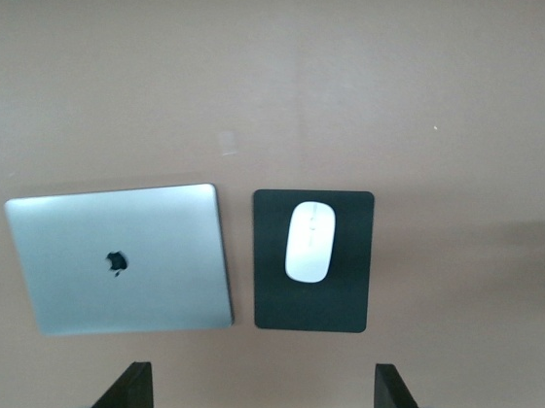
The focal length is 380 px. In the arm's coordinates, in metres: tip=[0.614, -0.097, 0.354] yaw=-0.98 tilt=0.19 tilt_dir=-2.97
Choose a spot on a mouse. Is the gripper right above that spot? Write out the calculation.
Mouse: at (311, 223)
Spot straight below the gripper: (301, 207)
Offset right in the picture: about 0.014 m
Offset up in the picture: about -0.023 m
Picture right, in the arm's axes = (cos(yaw), sin(yaw)) = (cos(-0.98), sin(-0.98)) = (0.557, -0.830)
Picture up, in the arm's axes = (-sin(yaw), cos(yaw)) = (0.830, 0.557)
Move = offset right * picture right + offset up * picture up = 0.014 * (0.557, -0.830) + (-0.023) * (0.830, 0.557) = (-0.011, -0.024) m
New position = tip + move = (0.614, -0.097) + (-0.011, -0.024) = (0.603, -0.121) m
Distance to move = sqrt((-0.011)^2 + (-0.024)^2) = 0.026 m
Lined up (within 0.02 m)? 0.026 >= 0.02, so no
